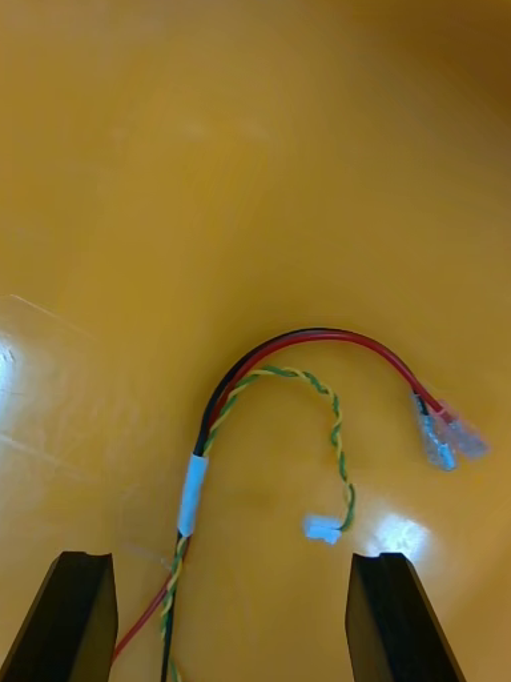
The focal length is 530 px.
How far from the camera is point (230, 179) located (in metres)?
0.123

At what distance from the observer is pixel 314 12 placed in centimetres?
11.2

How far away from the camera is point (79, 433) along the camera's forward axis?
0.463ft

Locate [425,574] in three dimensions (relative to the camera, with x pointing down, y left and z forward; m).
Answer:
(0.071, -0.052, 0.166)

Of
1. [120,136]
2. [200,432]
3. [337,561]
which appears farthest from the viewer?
[337,561]

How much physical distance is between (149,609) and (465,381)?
114 mm

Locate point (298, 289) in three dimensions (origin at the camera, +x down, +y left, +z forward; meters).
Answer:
(-0.013, -0.011, 0.133)

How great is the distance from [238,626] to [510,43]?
6.94 inches

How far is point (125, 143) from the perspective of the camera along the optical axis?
4.65 inches

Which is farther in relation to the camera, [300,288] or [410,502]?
[410,502]

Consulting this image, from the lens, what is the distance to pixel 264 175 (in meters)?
0.123

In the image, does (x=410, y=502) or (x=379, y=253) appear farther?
(x=410, y=502)

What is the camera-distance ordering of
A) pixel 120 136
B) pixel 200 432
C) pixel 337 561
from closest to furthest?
1. pixel 120 136
2. pixel 200 432
3. pixel 337 561

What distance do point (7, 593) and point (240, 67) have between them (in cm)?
16.0

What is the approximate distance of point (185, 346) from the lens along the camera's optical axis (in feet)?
0.445

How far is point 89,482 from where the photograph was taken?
0.481 ft

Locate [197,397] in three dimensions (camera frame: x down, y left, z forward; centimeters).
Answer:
(1.5, 1.5, 14.1)

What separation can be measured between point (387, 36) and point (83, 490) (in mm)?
139

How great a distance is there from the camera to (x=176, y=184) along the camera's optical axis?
12.2cm

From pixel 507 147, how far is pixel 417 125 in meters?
0.023

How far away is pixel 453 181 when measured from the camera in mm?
127

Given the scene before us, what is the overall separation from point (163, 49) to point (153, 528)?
125 mm
